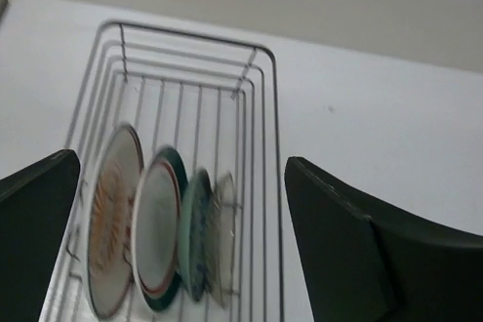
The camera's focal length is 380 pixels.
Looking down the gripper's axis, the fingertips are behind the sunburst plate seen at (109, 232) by 2.6 in.
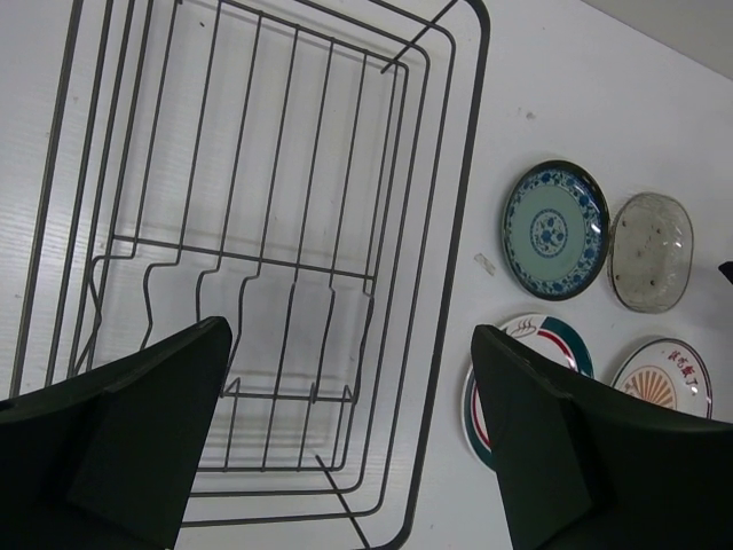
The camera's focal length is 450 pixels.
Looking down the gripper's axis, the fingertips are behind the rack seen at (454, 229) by 6.3 in.
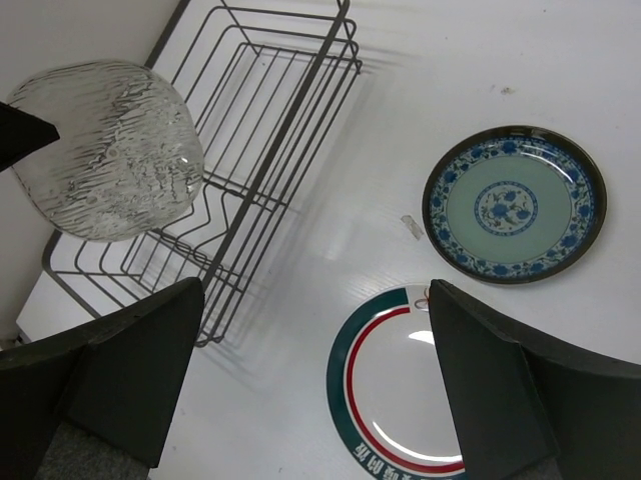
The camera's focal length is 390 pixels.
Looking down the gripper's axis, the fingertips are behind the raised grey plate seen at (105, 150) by 7.4 in.
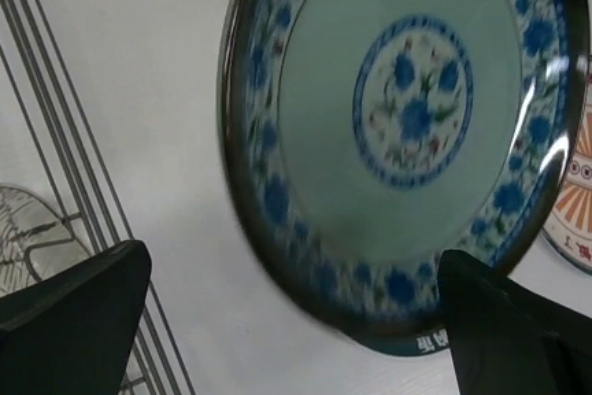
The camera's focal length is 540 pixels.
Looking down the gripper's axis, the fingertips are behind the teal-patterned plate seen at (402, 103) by 1.7 in.
